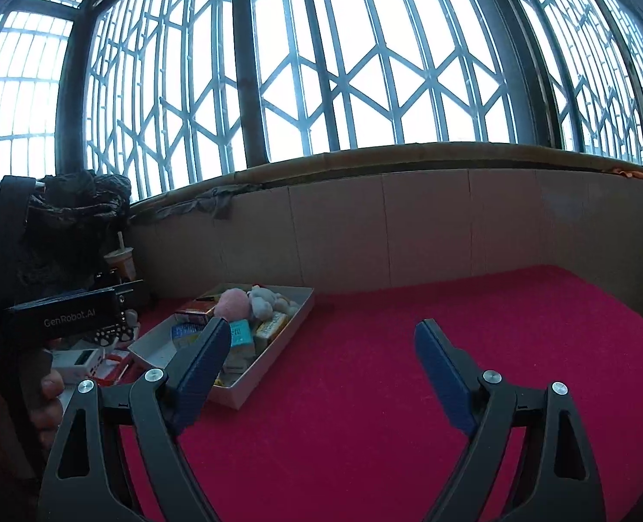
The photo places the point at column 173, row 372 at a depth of 7 cm.
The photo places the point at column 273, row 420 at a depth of 28 cm.
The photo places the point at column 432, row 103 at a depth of 65 cm.
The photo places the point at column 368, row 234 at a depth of 56 cm.
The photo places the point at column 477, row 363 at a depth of 30 cm.
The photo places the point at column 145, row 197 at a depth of 85 cm.
